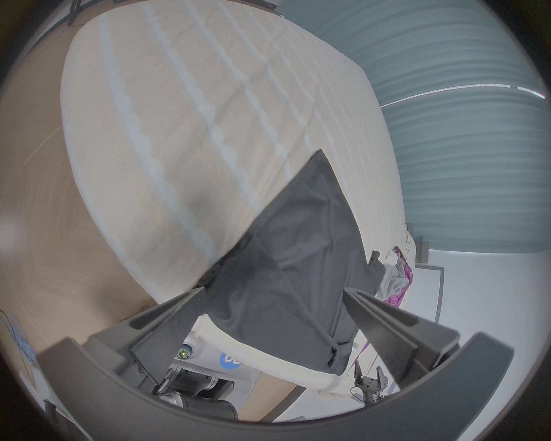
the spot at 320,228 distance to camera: 0.246 metres
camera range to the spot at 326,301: 0.274 metres
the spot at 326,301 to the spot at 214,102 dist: 0.377 metres
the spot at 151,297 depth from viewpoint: 0.119 metres
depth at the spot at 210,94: 0.137 metres
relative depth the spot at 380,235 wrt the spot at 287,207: 0.305 metres
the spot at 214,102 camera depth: 0.141 metres
